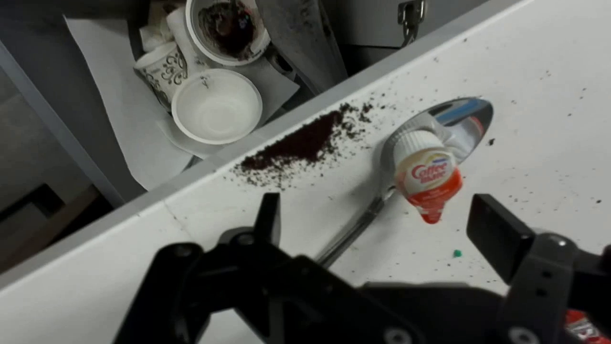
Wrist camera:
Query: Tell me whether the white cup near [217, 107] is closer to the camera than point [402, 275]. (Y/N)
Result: N
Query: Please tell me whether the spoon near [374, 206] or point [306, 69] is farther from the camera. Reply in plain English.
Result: Point [306, 69] is more distant.
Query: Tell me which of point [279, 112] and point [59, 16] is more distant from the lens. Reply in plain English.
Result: Probably point [279, 112].
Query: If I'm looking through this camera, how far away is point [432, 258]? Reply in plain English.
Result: 232 millimeters.
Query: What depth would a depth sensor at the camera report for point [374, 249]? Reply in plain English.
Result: It's about 224 millimeters away.
